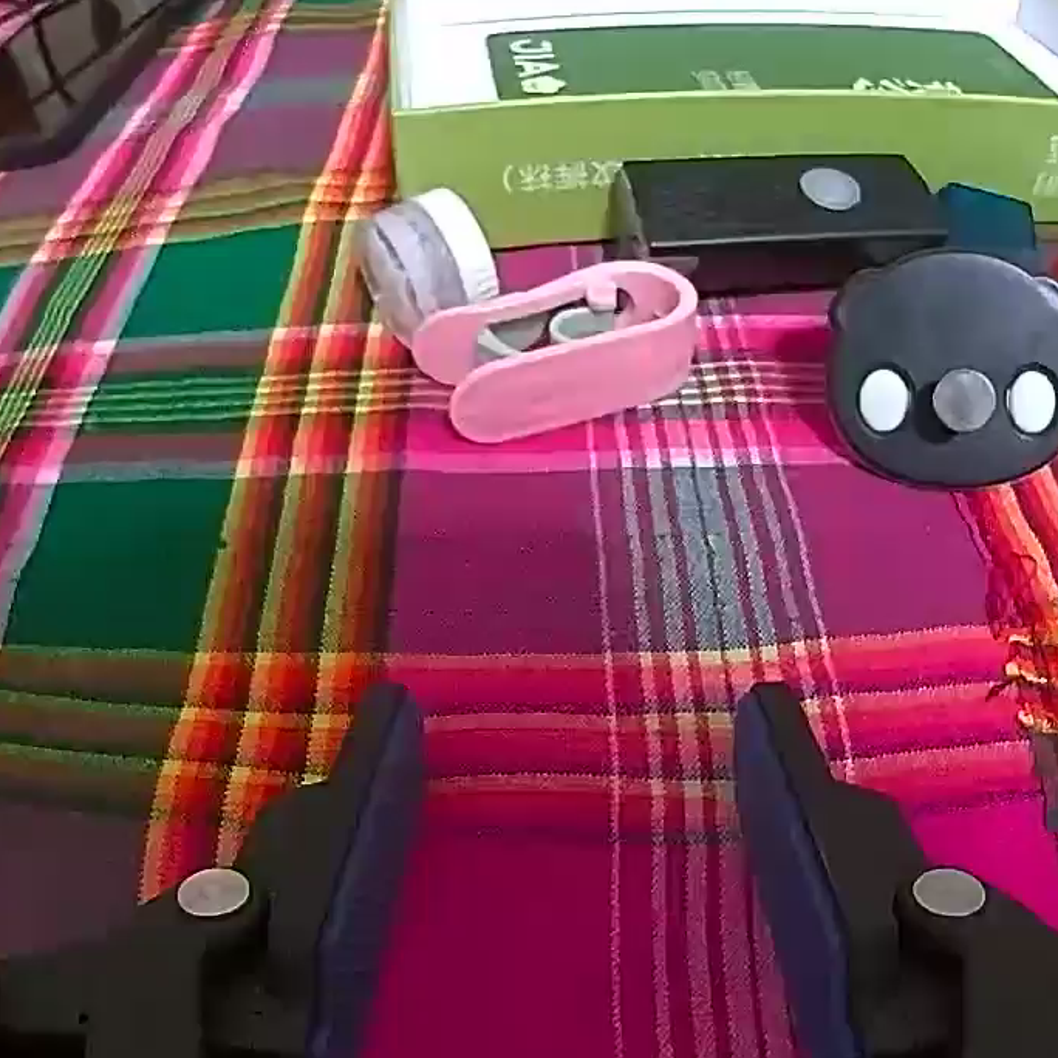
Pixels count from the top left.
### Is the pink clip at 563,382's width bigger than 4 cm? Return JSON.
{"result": false}

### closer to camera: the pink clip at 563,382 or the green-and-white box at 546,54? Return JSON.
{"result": "pink clip"}

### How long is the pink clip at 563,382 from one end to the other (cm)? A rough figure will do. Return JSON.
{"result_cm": 4}

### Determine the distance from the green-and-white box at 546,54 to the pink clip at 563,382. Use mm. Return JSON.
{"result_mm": 162}

